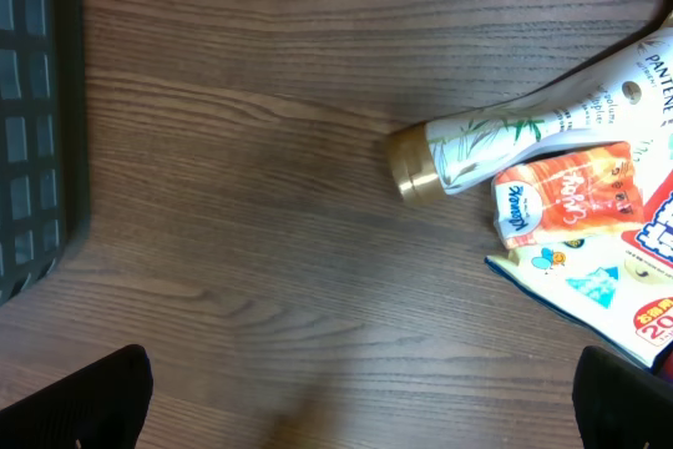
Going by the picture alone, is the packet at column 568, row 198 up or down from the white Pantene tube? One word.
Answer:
down
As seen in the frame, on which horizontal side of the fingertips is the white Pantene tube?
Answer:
right
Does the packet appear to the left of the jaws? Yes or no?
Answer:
no
